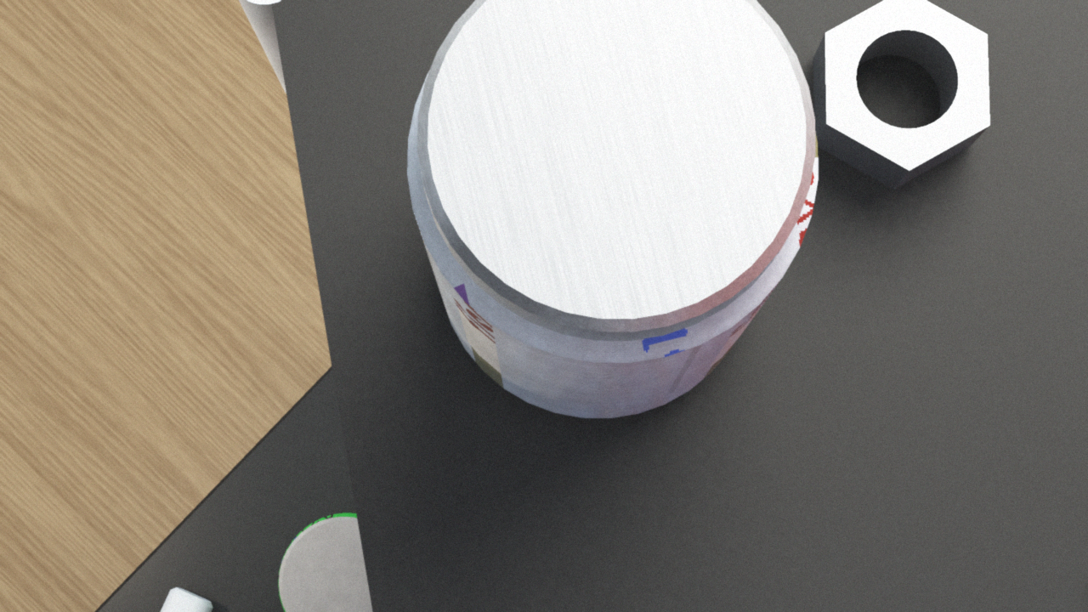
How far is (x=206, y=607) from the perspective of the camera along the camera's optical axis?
1008 millimetres

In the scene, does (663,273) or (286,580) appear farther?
(286,580)

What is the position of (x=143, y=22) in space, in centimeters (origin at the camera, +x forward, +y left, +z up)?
(174.3, 37.6, 26.6)

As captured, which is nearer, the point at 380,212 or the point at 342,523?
the point at 380,212

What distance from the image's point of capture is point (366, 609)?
3.001 feet

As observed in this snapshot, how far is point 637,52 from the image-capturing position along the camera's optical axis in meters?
0.330

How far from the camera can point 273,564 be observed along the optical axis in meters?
1.028

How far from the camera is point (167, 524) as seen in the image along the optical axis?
166.8 cm

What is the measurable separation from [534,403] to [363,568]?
500mm

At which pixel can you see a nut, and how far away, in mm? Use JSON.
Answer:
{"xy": [923, 44], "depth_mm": 448}

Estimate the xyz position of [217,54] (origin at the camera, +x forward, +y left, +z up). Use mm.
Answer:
(1738, 306, 235)

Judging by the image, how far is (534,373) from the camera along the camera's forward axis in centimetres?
38.1

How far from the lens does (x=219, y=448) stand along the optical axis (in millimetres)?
1679

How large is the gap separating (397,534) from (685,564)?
0.069m

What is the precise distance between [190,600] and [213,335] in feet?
2.336

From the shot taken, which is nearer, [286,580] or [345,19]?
[345,19]

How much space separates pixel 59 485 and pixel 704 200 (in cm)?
143.8

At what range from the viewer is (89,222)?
67.43 inches
